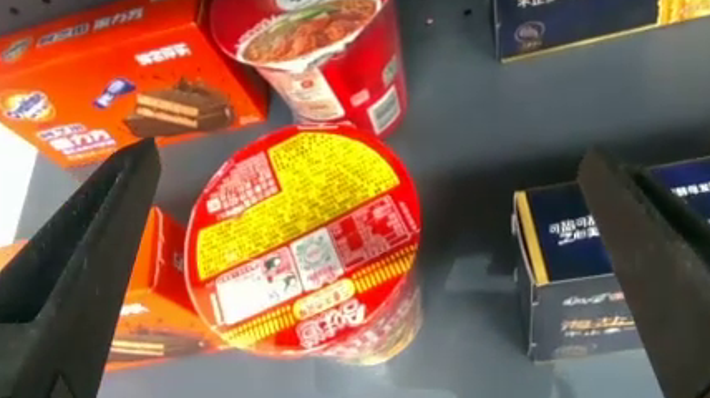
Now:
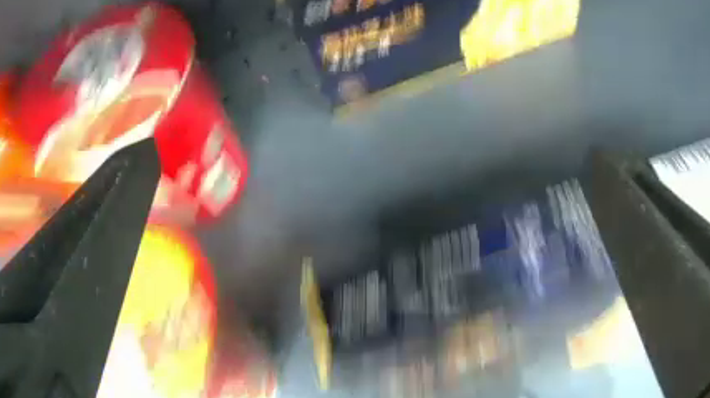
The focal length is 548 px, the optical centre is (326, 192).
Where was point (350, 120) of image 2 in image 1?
[517, 70]
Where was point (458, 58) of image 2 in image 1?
[651, 17]
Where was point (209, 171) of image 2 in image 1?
[378, 100]
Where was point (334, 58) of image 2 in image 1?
[521, 2]
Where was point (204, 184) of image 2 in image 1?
[371, 112]
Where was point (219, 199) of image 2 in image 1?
[377, 131]
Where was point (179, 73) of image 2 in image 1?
out of view
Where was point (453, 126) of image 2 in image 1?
[633, 89]
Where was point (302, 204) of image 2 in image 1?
[460, 147]
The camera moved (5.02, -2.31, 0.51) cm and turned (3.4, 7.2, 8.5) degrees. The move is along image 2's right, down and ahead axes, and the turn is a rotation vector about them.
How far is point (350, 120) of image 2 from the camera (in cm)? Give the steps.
Same point in image 1: (517, 70)
Lens distortion: small
With the camera's turn undone = (517, 70) rotated by (-3.4, -7.2, -8.5) degrees = (424, 86)
Disparity in x = 424 - 350 = 74 px
Pixels from centre = 424 - 326 = 98 px
Depth = (focal length × move right - pixels from centre × move ahead) / disparity = (548 × 5.02 - 98 × 0.51) / 74 = (2750.96 - 49.98) / 74 = 2700.98 / 74 = 36.5 cm
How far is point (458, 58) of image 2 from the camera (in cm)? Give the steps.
Same point in image 1: (651, 17)
Lens distortion: small
With the camera's turn undone = (651, 17) rotated by (-3.4, -7.2, -8.5) degrees = (535, 24)
Disparity in x = 535 - 458 = 77 px
Pixels from centre = 535 - 326 = 209 px
Depth = (focal length × move right - pixels from centre × move ahead) / disparity = (548 × 5.02 - 209 × 0.51) / 77 = (2750.96 - 106.59) / 77 = 2644.37 / 77 = 34.3 cm
